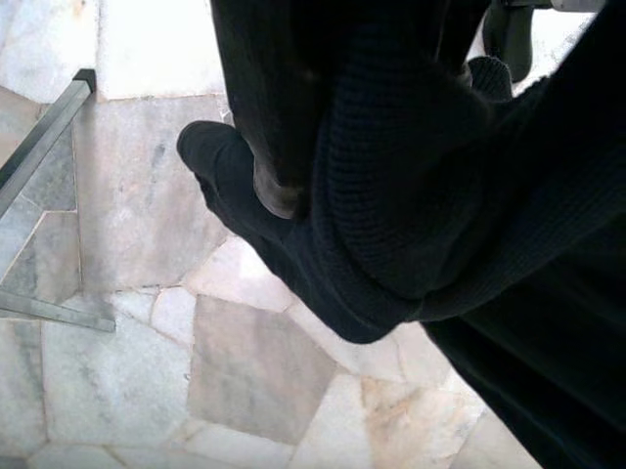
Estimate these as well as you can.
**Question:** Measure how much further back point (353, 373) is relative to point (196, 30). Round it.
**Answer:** About 17 centimetres

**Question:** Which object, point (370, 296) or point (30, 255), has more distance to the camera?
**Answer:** Point (30, 255)

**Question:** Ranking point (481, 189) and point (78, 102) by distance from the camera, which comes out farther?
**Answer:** Point (78, 102)

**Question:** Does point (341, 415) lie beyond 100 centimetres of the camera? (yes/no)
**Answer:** No

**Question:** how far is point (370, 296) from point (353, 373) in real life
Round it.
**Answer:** About 73 centimetres

